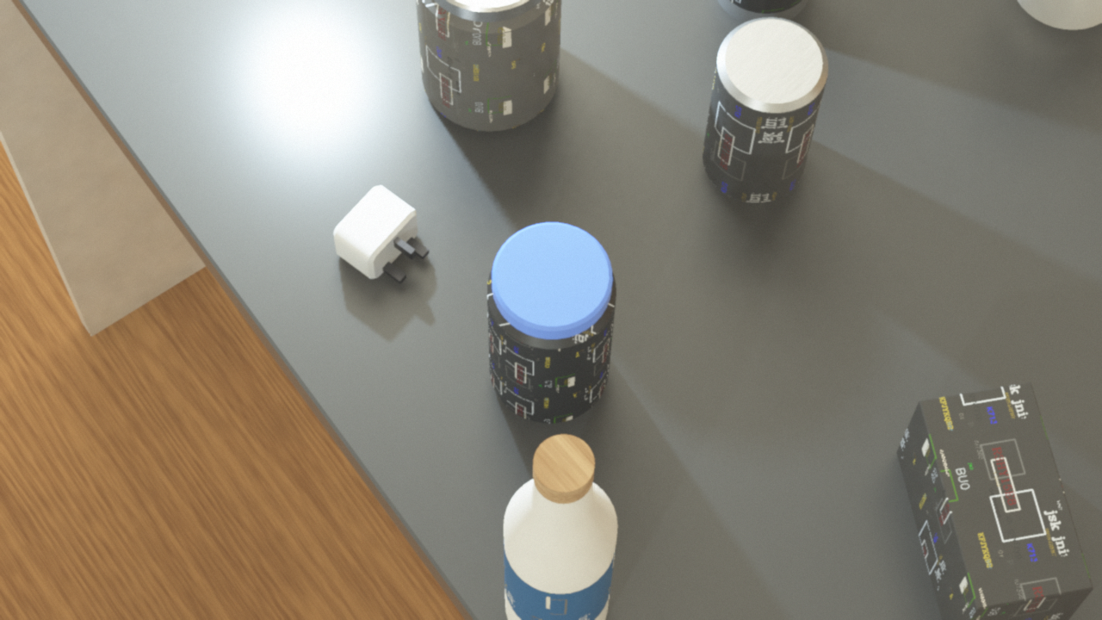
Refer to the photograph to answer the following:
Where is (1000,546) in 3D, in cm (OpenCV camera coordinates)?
(24.9, 13.1, 118.8)

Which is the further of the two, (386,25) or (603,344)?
(386,25)

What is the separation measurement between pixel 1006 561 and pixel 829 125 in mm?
340

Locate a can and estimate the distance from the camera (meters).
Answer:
[764,108], 1.261 meters

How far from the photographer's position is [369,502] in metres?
2.244

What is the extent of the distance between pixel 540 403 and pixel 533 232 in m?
0.118

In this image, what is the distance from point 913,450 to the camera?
49.41 inches

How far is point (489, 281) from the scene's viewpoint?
1213 millimetres

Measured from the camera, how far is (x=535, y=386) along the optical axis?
4.093ft

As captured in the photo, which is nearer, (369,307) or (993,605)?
(993,605)

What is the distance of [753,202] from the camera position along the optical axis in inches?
53.69

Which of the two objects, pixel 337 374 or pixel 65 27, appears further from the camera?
pixel 65 27

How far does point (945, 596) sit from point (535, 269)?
0.304 m

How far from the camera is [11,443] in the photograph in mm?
2266

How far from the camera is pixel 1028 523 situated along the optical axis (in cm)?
119.4

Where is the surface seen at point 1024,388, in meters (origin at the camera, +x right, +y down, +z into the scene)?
(0.270, 0.045, 1.228)

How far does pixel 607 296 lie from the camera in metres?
1.191

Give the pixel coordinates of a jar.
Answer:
(550, 322)

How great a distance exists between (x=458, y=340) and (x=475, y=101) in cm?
15.2
